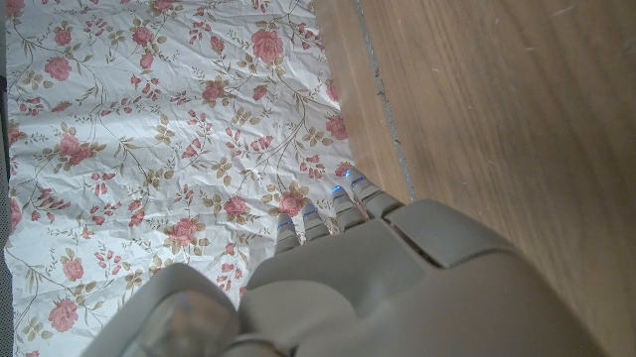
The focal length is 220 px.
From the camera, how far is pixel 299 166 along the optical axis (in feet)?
1.71

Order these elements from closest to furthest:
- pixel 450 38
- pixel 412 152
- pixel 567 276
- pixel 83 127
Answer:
pixel 567 276
pixel 450 38
pixel 412 152
pixel 83 127

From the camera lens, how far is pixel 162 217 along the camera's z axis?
494mm

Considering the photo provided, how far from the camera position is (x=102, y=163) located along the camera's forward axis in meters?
0.54

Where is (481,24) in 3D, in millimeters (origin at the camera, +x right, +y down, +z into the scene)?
(94, -82, 124)

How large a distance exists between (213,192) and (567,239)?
53.9cm

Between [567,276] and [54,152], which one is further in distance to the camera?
[54,152]

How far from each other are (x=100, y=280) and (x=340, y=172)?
58.1 cm

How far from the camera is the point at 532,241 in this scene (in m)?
0.12

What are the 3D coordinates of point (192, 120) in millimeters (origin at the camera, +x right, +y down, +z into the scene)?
(-295, -142, 543)

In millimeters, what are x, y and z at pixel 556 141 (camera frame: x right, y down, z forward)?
(111, -18, 101)

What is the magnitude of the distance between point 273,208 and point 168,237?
0.23 meters

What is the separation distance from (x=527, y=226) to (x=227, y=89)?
60.6 cm

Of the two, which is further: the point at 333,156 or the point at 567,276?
the point at 333,156

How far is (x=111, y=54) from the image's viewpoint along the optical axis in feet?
1.89

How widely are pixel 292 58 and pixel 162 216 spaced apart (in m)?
0.47

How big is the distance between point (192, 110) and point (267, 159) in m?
0.22

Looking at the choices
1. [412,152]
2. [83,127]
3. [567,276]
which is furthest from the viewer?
[83,127]

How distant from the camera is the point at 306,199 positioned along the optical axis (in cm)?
50.5

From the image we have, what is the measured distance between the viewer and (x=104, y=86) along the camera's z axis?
57.9 cm

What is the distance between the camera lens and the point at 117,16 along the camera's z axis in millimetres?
594

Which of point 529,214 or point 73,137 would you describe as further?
point 73,137

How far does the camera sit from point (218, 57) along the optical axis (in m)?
0.58
